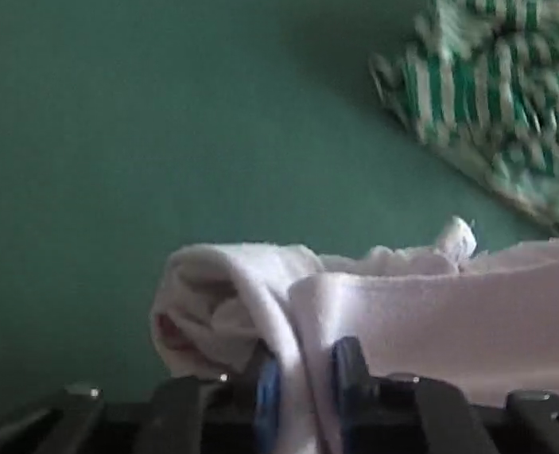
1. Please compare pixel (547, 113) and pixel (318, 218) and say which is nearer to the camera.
Pretty sure it's pixel (318, 218).
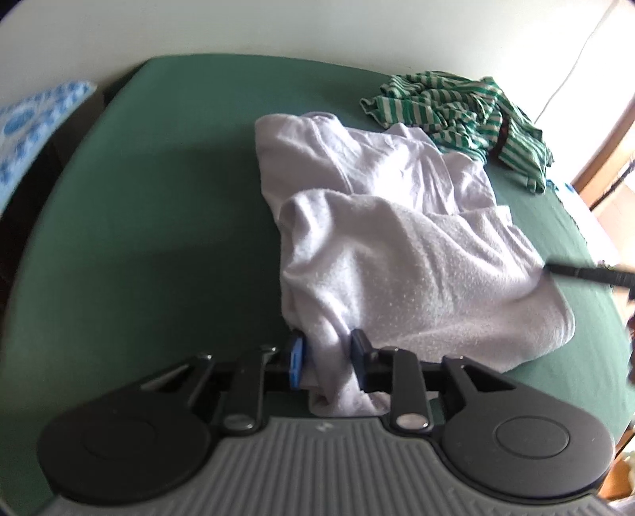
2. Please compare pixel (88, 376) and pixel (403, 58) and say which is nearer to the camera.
Pretty sure it's pixel (88, 376).
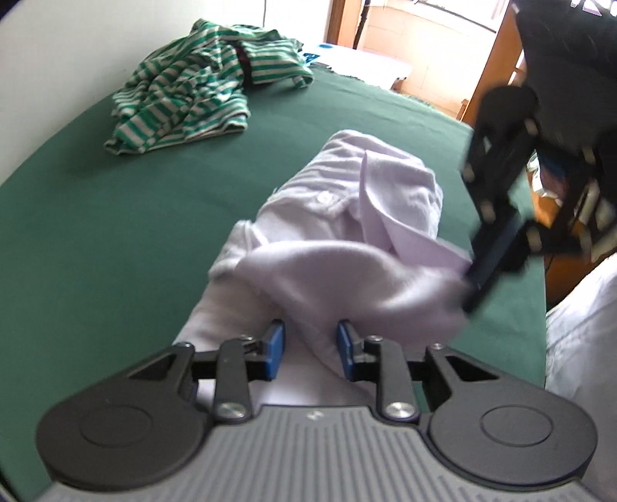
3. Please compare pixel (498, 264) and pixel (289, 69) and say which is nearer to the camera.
Pretty sure it's pixel (498, 264).
